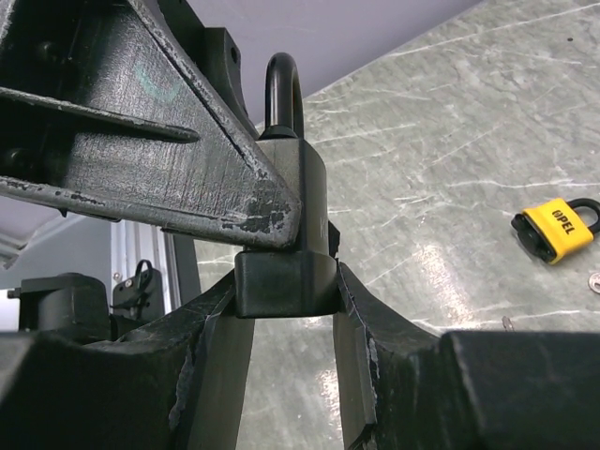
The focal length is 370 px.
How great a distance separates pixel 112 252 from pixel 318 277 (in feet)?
1.669

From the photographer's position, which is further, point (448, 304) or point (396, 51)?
point (396, 51)

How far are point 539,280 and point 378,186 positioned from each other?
7.16 inches

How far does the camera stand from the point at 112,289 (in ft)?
1.621

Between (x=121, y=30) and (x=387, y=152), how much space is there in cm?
36.3

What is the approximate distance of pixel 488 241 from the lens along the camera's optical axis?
13.61 inches

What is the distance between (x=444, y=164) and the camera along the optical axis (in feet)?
1.305

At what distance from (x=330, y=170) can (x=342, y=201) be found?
49 mm

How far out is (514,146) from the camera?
0.378 metres

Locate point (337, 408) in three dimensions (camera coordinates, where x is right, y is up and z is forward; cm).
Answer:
(2.8, -16.6, 32.9)

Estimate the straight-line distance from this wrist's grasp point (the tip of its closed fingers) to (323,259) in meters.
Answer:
0.043

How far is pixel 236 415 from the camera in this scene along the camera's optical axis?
0.352 feet

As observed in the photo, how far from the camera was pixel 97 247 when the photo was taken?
0.545 meters

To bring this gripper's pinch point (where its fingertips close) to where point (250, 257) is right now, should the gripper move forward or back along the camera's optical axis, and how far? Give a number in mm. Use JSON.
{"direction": "back", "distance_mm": 48}

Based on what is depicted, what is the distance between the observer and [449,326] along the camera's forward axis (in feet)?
1.068

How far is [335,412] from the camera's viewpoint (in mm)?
328

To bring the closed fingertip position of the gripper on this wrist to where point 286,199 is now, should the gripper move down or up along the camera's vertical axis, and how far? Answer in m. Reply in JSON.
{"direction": "up", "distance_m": 0.024}

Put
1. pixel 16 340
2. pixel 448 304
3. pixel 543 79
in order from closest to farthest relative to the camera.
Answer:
pixel 16 340 → pixel 448 304 → pixel 543 79

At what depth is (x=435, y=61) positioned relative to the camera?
0.468m

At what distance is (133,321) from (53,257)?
25.4cm

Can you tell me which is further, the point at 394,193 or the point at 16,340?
the point at 394,193

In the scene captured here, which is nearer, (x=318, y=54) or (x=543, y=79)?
(x=543, y=79)

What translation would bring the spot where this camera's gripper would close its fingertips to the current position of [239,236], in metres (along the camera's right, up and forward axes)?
(-0.011, 0.015, -0.058)

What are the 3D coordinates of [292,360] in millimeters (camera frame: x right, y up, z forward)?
(-14, -136, 364)

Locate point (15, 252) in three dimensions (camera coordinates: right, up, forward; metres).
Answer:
(-0.482, -0.049, 0.603)

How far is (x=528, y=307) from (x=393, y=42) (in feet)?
1.331

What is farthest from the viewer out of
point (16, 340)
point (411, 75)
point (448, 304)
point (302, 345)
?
point (411, 75)
